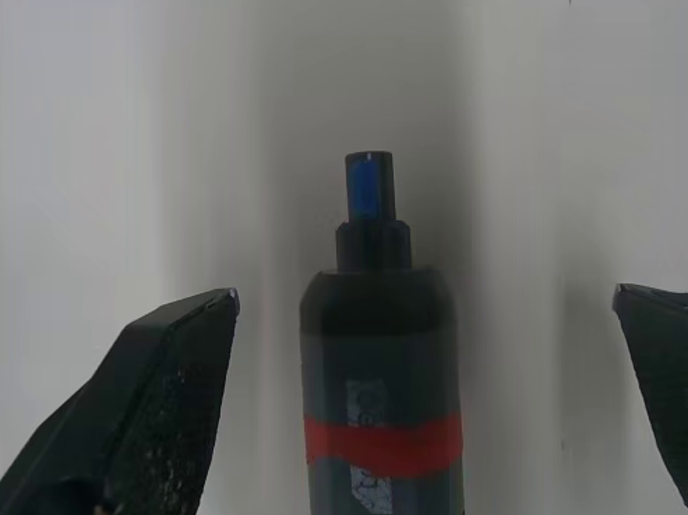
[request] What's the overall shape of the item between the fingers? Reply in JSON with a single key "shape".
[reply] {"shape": "roughly cylindrical body with rounded shoulders and a narrow stepped tip"}
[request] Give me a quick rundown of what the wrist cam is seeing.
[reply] A dark, roughly cylindrical object with a narrow stepped tip sits between two black gripper fingers. It has a red band around it and a blue patch on the tip. The background is a plain whitish-grey surface with soft shadows.
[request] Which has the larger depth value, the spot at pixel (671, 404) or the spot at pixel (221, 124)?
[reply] spot at pixel (221, 124)
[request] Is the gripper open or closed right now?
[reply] The gripper is open, with a clear gap between its fingers.
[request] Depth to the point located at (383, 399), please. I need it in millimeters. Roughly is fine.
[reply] 95
